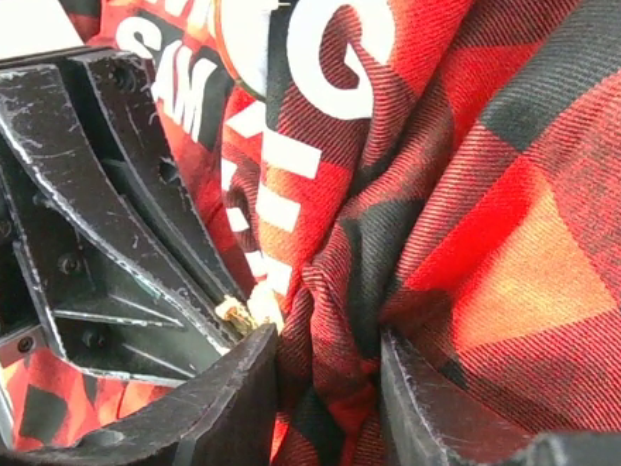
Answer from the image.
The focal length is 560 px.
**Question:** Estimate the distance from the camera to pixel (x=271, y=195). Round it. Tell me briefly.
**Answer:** Estimated at 13 centimetres.

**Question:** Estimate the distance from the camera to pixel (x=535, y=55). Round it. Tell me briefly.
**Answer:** Estimated at 12 centimetres.

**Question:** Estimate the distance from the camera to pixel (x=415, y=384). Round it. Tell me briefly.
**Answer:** Estimated at 10 centimetres.

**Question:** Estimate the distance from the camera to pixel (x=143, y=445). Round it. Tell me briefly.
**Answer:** Estimated at 7 centimetres.

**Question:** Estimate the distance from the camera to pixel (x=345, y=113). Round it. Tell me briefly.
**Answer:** Estimated at 12 centimetres.

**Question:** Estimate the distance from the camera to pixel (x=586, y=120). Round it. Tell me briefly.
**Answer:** Estimated at 11 centimetres.

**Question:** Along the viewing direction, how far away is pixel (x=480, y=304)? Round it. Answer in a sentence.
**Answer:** That's 12 centimetres.

